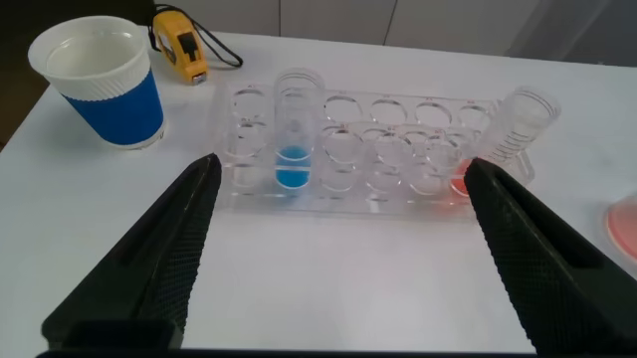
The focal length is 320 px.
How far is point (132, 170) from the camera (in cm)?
28.7
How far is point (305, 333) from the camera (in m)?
0.225
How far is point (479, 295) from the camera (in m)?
0.249
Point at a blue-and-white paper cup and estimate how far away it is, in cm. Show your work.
Pixel: (90, 53)
Edges: (76, 109), (146, 40)
Span in the image = √((146 − 76)² + (109 − 40)²) = 98 px
Physical span ≈ 7.5 cm
Depth = focal length × physical span ÷ span in the image = 320 × 7.5 ÷ 98 = 24.5 cm
